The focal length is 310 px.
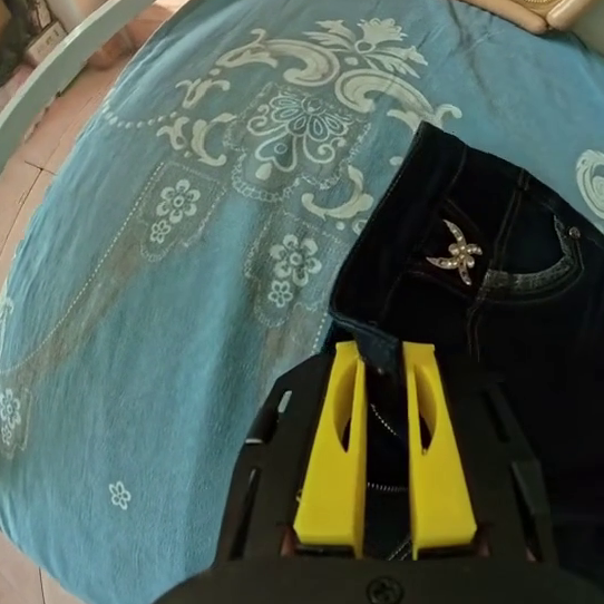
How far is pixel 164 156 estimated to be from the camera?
314mm

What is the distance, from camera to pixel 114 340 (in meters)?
0.284

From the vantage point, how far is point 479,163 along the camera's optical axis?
0.274 metres

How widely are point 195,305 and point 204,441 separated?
120mm

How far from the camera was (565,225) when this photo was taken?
0.869 ft

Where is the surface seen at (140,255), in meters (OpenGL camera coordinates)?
(-0.159, 0.049, -0.296)

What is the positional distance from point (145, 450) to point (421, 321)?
28.2 cm

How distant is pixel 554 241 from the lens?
10.38 inches

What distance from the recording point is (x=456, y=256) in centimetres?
26.1

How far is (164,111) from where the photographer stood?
0.325 metres

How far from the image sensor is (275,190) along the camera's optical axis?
0.980ft

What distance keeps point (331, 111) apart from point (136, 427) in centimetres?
37.0

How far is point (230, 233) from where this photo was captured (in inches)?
11.55

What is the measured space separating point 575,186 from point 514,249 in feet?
0.538

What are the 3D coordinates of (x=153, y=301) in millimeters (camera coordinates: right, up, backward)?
(-141, 4, -287)

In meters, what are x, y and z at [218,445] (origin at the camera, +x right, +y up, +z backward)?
(-0.079, -0.122, -0.260)

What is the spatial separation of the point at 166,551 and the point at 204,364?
199mm

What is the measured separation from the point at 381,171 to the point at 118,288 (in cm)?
28.1
